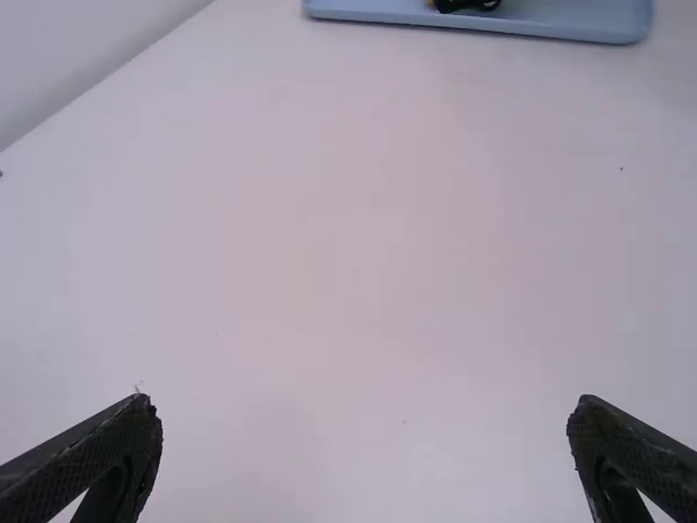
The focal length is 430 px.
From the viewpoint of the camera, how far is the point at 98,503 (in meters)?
0.081

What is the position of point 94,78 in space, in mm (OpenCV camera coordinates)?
(-284, -201, 453)

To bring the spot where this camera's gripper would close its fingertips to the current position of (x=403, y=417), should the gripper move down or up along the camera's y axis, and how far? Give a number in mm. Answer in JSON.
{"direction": "down", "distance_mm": 37}

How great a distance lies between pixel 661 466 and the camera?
0.067 metres

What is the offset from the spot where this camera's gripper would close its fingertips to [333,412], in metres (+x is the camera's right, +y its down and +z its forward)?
(-0.012, 0.036, 0.108)

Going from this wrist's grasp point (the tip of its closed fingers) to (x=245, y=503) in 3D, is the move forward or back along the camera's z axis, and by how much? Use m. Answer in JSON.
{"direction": "forward", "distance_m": 0.086}

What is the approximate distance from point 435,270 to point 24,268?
0.876 feet

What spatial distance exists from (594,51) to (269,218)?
13.88 inches

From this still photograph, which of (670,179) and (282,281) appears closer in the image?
(282,281)

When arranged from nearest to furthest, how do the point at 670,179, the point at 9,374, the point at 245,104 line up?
1. the point at 9,374
2. the point at 670,179
3. the point at 245,104

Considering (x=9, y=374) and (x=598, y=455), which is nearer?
(x=598, y=455)

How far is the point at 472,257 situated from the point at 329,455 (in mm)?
139

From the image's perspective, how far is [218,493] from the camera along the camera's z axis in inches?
7.25

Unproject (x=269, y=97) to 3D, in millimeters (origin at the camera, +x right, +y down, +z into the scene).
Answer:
(-82, -155, 391)

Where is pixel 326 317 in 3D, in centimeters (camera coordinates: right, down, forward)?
(-1.8, 2.9, 23.7)

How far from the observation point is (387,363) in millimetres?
217

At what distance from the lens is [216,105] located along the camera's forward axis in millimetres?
391

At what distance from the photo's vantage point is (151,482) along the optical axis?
0.308ft

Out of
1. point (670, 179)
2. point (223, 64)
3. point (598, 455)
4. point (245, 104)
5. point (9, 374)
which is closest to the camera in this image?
point (598, 455)

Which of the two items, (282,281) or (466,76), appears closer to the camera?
(282,281)

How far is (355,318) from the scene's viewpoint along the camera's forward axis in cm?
23.6

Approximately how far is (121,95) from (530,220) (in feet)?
1.311

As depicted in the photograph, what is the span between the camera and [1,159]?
1.188 feet

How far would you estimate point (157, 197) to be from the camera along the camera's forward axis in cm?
31.3

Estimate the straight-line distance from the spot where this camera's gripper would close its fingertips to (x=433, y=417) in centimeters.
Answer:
11.5

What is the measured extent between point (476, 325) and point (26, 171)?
14.71 inches

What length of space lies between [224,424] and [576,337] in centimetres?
18.2
